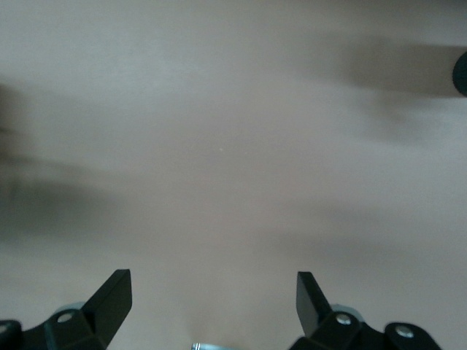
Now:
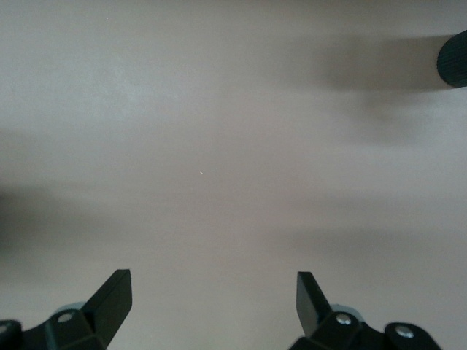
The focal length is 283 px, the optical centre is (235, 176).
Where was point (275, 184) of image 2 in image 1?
[289, 167]
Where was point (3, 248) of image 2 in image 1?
[26, 200]
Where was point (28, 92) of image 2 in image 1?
[66, 54]
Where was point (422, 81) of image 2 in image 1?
[437, 87]
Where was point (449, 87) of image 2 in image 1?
[461, 95]
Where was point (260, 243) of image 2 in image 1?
[267, 221]
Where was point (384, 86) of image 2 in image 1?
[401, 88]
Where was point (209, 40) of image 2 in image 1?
[244, 24]
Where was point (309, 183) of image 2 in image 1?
[320, 170]
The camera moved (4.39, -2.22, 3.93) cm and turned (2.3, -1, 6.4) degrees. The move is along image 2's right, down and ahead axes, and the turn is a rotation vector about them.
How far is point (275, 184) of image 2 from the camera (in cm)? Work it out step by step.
Match in image 1: (289, 167)
Lens distortion: small
With the camera's turn undone = (289, 167) rotated by (-2.3, 1, -6.4) degrees = (293, 172)
Shift in x = 293 - 275 = 18 px
Pixels from centre = 293 - 235 = 58 px
Depth = (focal length * move right - pixels from centre * move ahead) / shift = (283 * 4.39 - 58 * 3.93) / 18 = (1242.37 - 227.94) / 18 = 1014.43 / 18 = 56.4 cm
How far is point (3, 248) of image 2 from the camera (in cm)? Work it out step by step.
Match in image 1: (26, 200)
Lens distortion: small
With the camera's turn undone = (26, 200) rotated by (-2.3, 1, -6.4) degrees = (37, 234)
Shift in x = 37 - 3 = 34 px
Pixels from centre = 37 - 235 = -198 px
Depth = (focal length * move right - pixels from centre * move ahead) / shift = (283 * 4.39 - (-198) * 3.93) / 34 = (1242.37 - (-778.14)) / 34 = 2020.51 / 34 = 59.4 cm
